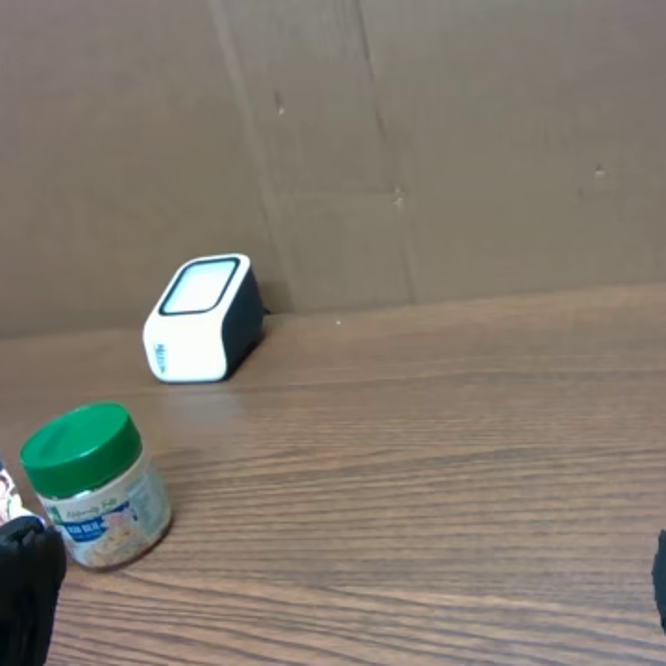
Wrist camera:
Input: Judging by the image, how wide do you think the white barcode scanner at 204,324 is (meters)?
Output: 0.120 m
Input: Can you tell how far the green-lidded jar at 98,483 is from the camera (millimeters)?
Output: 349 mm
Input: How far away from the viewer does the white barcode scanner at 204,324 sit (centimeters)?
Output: 56.3 cm
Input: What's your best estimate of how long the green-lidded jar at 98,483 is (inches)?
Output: 3.9 in
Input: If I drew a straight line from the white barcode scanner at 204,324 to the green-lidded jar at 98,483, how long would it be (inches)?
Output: 9.2 in
